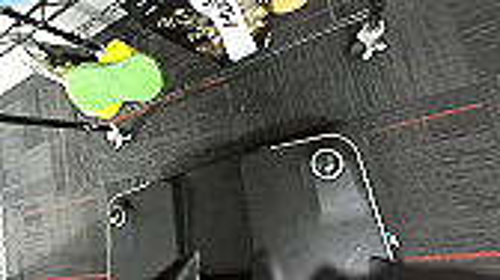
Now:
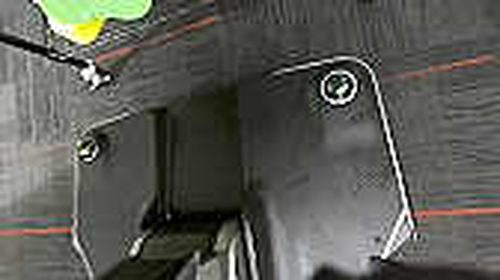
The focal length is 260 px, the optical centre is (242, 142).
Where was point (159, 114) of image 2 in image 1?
[175, 182]
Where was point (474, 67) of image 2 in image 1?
[464, 114]
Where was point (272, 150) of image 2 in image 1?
[274, 220]
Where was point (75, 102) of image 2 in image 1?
[102, 159]
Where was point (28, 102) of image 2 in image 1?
[61, 159]
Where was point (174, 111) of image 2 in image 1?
[188, 177]
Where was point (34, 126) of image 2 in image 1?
[67, 181]
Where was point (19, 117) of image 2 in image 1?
[54, 173]
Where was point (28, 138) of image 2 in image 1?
[63, 192]
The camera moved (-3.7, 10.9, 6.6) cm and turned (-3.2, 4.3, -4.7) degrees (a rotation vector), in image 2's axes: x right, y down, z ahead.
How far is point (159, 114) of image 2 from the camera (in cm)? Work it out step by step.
Same point in image 1: (175, 182)
Lens distortion: small
With the camera's turn undone = (175, 182) rotated by (3.2, -4.3, 4.7) degrees = (152, 161)
Parallax in y = 161 − 114 = 47 px
Pixels from centre = 161 − 142 = 19 px
Depth = (focal length × move down − pixels from centre × move ahead) ÷ parallax = (260 × 10.9 − 19 × 6.6) ÷ 47 = (2834 − 125.4) ÷ 47 = 2708.6 ÷ 47 = 57.6 cm
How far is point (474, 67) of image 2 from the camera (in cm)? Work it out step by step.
Same point in image 1: (464, 114)
Lens distortion: small
With the camera's turn undone = (464, 114) rotated by (3.2, -4.3, 4.7) degrees = (435, 118)
Parallax in y = 118 − 67 = 51 px
Pixels from centre = 118 − 142 = -24 px
Depth = (focal length × move down − pixels from centre × move ahead) ÷ parallax = (260 × 10.9 − (-24) × 6.6) ÷ 51 = (2834 − (-158.4)) ÷ 51 = 2992.4 ÷ 51 = 58.7 cm
